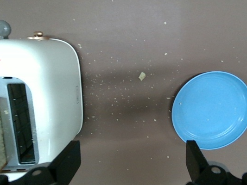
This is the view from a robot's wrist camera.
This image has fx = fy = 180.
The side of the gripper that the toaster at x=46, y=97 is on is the left.
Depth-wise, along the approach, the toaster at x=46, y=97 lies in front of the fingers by 0.098 m.
